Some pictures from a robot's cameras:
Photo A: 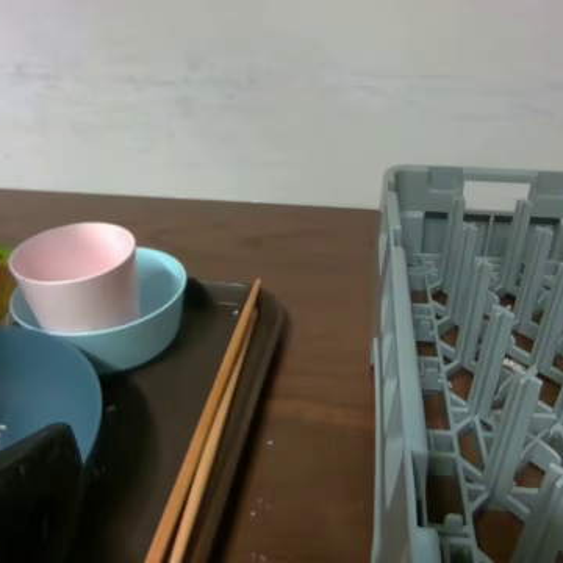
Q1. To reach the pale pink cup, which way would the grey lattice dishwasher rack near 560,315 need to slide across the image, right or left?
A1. Left

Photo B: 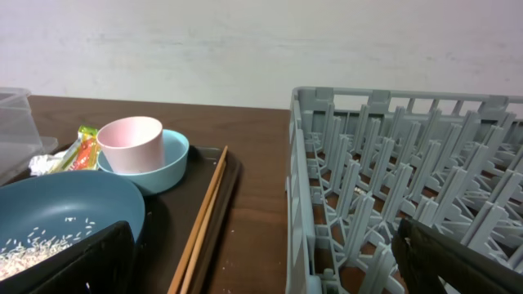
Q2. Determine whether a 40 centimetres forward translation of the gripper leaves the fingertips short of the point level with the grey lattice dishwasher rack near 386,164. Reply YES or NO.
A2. NO

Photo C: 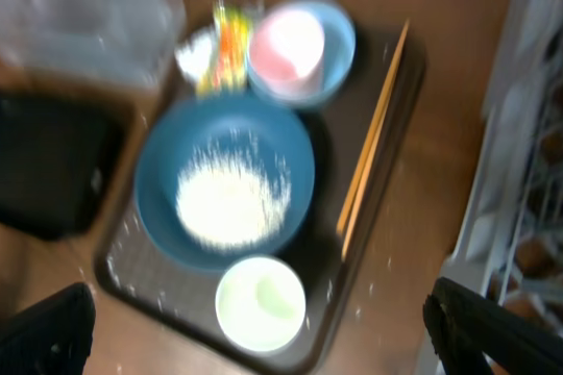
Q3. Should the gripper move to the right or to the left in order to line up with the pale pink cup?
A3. Right

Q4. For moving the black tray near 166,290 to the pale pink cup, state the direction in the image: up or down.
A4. Up

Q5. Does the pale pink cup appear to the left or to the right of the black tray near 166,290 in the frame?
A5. Right

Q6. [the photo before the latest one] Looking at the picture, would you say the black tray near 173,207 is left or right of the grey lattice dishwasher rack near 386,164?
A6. Left

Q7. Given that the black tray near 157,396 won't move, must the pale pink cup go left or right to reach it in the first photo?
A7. Right

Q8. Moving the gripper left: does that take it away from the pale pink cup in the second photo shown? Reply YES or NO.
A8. NO

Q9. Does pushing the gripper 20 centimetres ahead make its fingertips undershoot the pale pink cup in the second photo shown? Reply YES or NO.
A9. YES

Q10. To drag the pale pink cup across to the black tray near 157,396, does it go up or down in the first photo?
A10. Down

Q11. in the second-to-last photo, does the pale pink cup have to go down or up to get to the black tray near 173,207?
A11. Down

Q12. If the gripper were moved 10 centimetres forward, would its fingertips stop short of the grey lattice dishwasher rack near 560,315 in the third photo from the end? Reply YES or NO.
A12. YES

